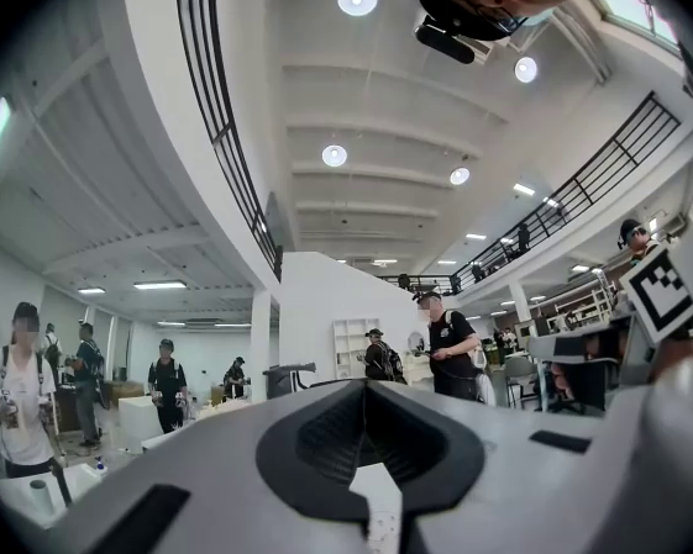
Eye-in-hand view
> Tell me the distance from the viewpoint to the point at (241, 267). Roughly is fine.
245 centimeters
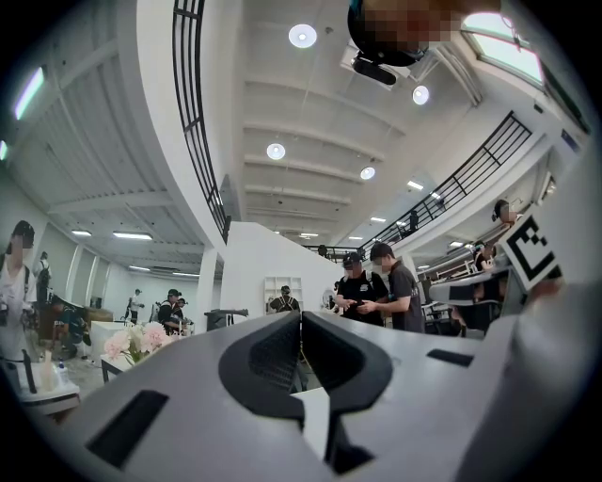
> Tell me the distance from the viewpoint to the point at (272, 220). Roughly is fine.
855 centimeters
